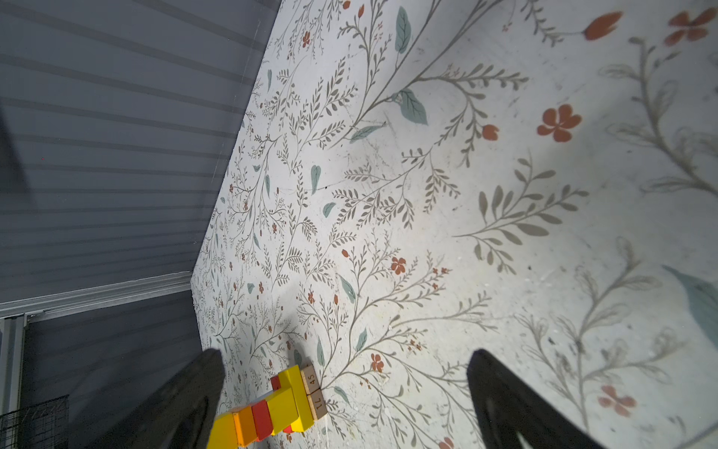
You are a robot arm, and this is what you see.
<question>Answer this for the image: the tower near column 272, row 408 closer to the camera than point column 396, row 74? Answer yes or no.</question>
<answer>no</answer>
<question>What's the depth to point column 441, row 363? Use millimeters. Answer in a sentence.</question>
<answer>Point column 441, row 363 appears at a camera distance of 179 mm.</answer>
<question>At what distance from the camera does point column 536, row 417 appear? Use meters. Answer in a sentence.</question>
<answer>From the viewpoint of this photo, point column 536, row 417 is 0.064 m away.</answer>
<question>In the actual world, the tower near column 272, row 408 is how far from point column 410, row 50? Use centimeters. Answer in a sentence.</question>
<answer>In the real scene, the tower near column 272, row 408 and point column 410, row 50 are separated by 33.8 cm, point to point.</answer>
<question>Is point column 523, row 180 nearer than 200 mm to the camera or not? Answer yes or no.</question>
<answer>yes</answer>
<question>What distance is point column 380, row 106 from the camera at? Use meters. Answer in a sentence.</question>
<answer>The estimated depth of point column 380, row 106 from the camera is 0.208 m.</answer>
